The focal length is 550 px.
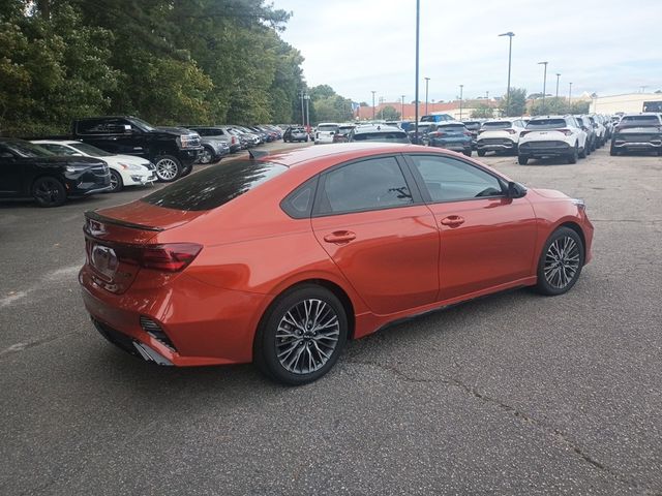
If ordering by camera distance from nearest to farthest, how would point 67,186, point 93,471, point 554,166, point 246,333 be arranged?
point 93,471 → point 246,333 → point 67,186 → point 554,166

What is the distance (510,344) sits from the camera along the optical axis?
4.12m

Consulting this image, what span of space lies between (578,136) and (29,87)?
19070 mm

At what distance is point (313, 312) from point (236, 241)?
706mm

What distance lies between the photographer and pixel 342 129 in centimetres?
2738

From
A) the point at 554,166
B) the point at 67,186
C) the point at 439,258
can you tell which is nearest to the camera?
the point at 439,258

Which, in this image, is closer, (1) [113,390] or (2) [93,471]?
(2) [93,471]

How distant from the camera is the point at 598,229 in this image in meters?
8.25

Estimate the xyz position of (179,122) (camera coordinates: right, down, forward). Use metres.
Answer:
(-9.05, -7.51, 32.72)

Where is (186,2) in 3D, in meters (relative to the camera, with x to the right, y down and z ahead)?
(-5.19, -8.84, 19.72)

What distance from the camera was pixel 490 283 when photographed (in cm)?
458

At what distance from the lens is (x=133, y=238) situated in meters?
3.25

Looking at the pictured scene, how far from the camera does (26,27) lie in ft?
57.4

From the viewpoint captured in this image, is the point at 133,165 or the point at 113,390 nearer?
the point at 113,390

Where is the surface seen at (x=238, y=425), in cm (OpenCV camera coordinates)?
(-53, 102, 316)

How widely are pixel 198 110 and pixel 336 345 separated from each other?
28.6 metres

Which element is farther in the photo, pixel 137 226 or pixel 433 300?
pixel 433 300

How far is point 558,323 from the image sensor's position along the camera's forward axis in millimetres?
4504

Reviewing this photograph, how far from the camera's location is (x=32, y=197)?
11.9 meters

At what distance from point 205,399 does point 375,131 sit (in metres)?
12.7

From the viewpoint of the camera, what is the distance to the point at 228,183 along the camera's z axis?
386 centimetres

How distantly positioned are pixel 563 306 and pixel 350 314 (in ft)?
7.35

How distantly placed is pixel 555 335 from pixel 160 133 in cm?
1505
